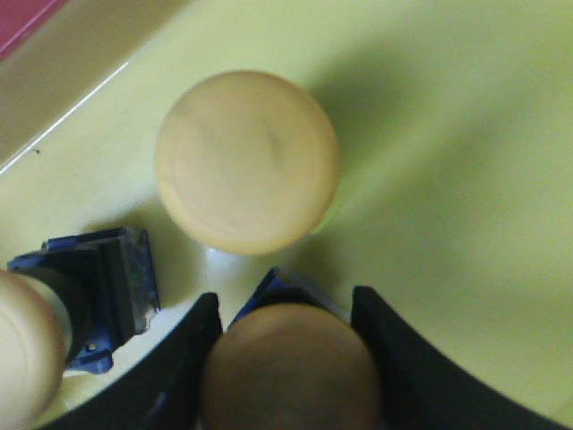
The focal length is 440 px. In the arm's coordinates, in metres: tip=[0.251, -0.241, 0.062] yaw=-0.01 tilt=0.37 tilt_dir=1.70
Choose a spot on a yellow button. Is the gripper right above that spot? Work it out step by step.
Yellow button: pixel (247, 152)
Going straight down, the gripper lands at: (295, 325)
Offset right in the image ≈ -0.008 m
Offset up in the image ≈ 0.043 m
Image right, in the arm's axes = (cos(yaw), sin(yaw)) = (cos(-0.01), sin(-0.01)) = (1.000, -0.010)
Image up, in the arm's axes = (-sin(yaw), cos(yaw)) = (0.010, 1.000)
Move = offset right · image right + offset up · image up = -0.008 · (1.000, -0.010) + 0.043 · (0.010, 1.000) = (-0.008, 0.043) m
New position = tip + move = (0.251, -0.241) + (-0.008, 0.043) = (0.243, -0.198) m
Length of the move = √((-0.008)² + 0.043²) = 0.044 m
Lined up (within 0.02 m)? 0.044 ≥ 0.02, so no
